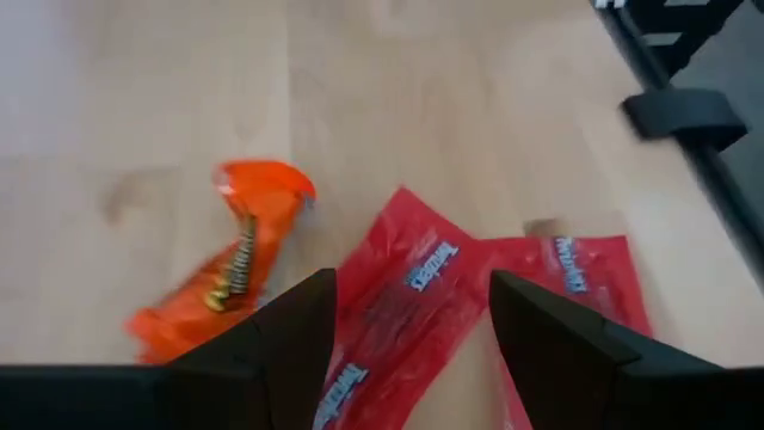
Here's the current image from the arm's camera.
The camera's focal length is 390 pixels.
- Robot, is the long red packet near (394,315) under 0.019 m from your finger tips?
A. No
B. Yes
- A. No
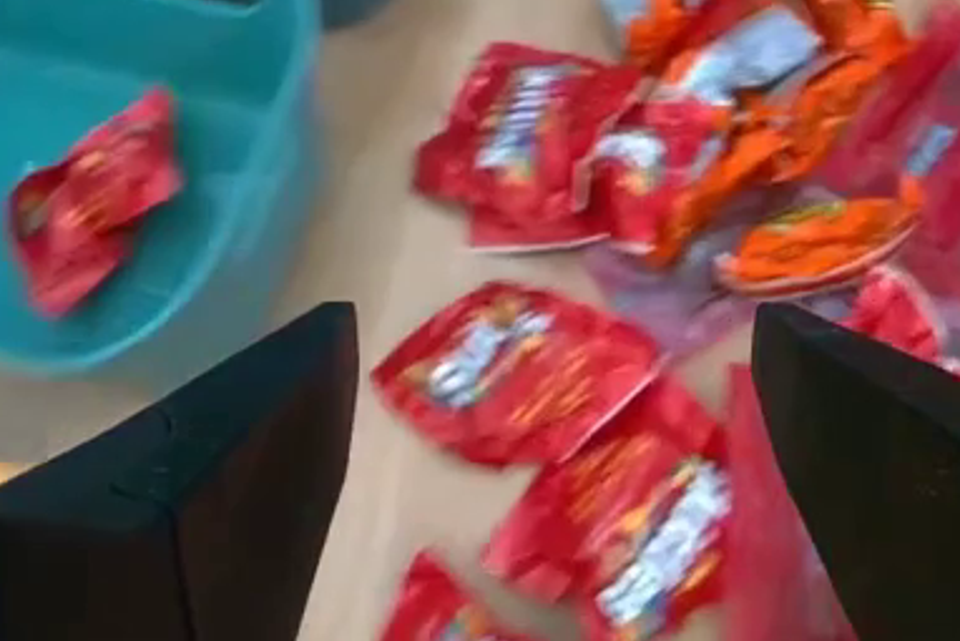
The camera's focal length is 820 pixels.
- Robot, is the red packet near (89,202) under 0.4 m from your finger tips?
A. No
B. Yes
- B. Yes
